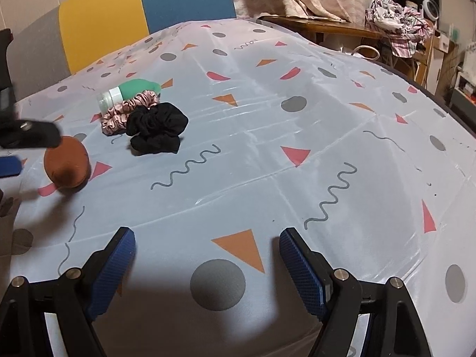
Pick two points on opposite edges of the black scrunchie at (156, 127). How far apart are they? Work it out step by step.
Physical size ≈ 4.6 cm
Edge pixels: (157, 104), (157, 153)
Size in the image = 153 − 104 = 49 px
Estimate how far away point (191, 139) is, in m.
0.207
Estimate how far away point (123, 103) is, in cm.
23.6
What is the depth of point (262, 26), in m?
0.468
